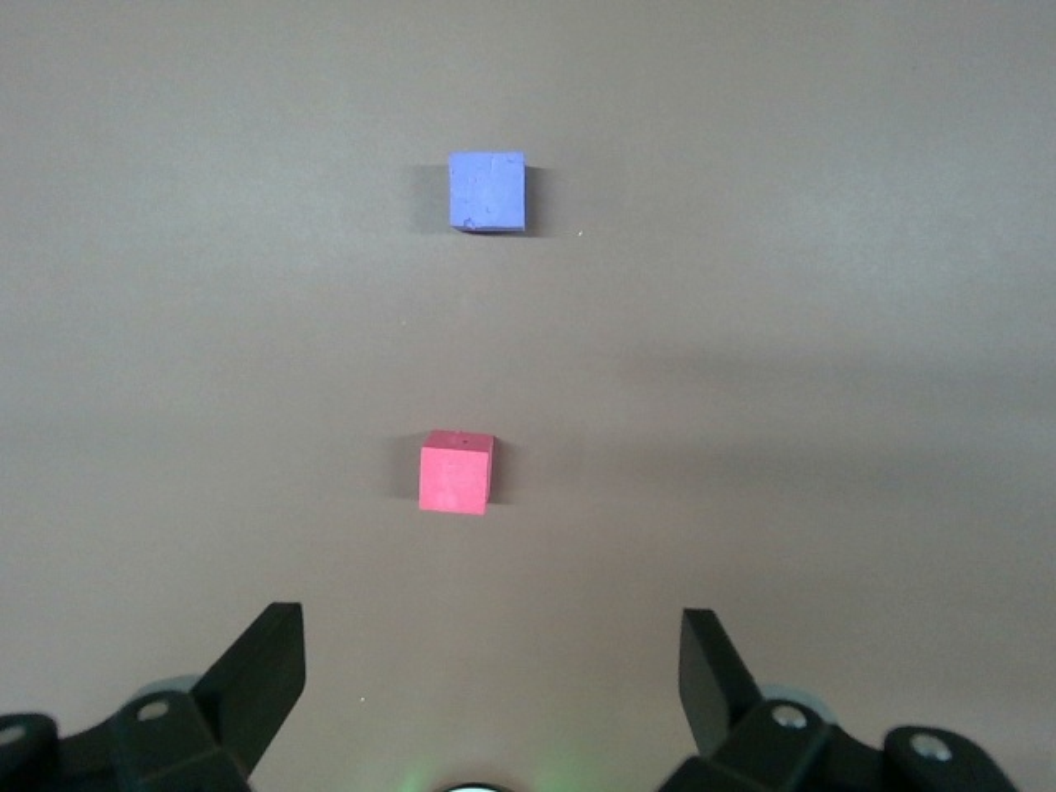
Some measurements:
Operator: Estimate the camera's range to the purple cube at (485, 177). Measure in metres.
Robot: Roughly 0.523 m.
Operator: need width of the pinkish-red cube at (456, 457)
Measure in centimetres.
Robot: Roughly 6.0 cm.
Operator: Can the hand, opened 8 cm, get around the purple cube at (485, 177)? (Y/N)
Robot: Y.
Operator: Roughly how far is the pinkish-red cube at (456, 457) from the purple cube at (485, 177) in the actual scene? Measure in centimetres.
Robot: Roughly 24.0 cm.
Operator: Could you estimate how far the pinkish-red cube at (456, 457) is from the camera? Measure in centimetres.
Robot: Roughly 57.0 cm.
